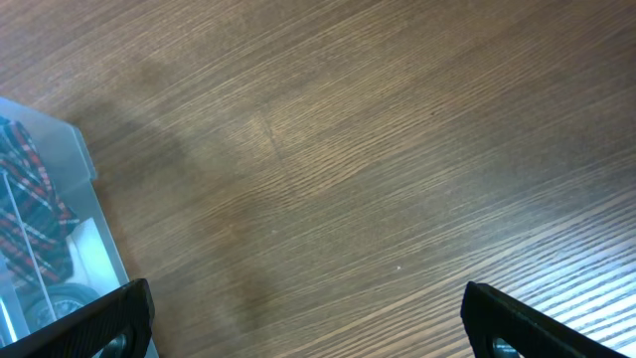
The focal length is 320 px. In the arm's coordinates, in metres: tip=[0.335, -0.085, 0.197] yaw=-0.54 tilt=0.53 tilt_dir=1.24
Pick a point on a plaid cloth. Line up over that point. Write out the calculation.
Plaid cloth: at (50, 219)
Spot straight below the gripper: (343, 234)
Offset right in the picture ~ -0.250 m
Offset up in the picture ~ 0.014 m
Picture right, in the arm's axes = (cos(yaw), sin(yaw)) = (cos(-0.54), sin(-0.54)) = (0.858, -0.514)
Picture up, in the arm's axes = (-sin(yaw), cos(yaw)) = (0.514, 0.858)
Move = offset right * picture right + offset up * picture up = -0.250 * (0.858, -0.514) + 0.014 * (0.514, 0.858) = (-0.207, 0.141) m
Goal = tip + move = (0.335, -0.085) + (-0.207, 0.141) = (0.128, 0.056) m
Distance to move = sqrt((-0.207)**2 + 0.141**2) = 0.250 m
Lined up already (within 0.02 m)? 0.250 >= 0.02, so no
